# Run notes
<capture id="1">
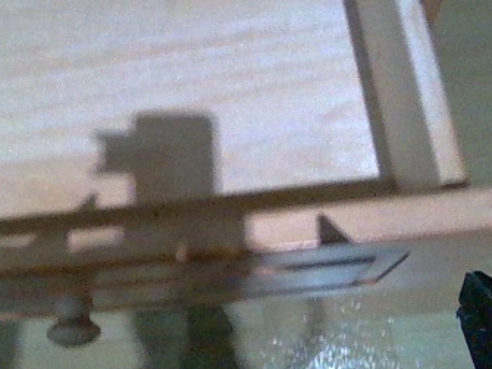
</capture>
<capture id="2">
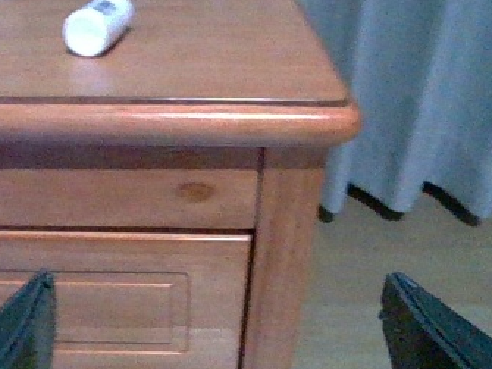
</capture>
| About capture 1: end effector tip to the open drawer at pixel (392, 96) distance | 23 cm |
